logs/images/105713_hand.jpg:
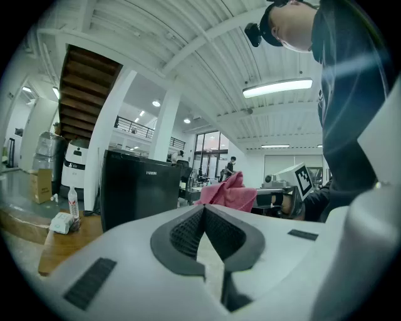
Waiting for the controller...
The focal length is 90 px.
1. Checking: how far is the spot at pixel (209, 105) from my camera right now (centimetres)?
That's 241 cm.
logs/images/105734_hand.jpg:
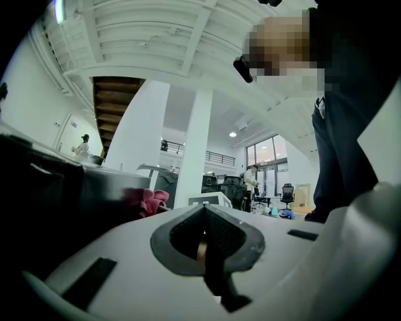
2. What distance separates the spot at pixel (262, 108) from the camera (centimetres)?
Depth: 174 cm.
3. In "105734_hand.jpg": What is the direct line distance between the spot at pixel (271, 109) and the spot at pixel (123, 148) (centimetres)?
Around 288 cm.
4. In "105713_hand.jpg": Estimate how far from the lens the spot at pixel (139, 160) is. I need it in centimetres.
40 cm from the camera.
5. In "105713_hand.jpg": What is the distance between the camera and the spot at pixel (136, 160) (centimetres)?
Estimated at 38 cm.
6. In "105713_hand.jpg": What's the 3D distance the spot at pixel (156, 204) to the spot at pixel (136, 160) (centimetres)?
Approximately 27 cm.
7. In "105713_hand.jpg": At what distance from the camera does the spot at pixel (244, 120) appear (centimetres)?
Estimated at 281 cm.
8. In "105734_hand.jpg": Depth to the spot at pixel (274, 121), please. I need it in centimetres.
About 186 cm from the camera.
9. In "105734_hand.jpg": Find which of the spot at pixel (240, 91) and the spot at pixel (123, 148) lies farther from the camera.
Looks like the spot at pixel (240, 91).
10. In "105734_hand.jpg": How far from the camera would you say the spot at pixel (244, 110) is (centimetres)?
It's about 170 cm away.
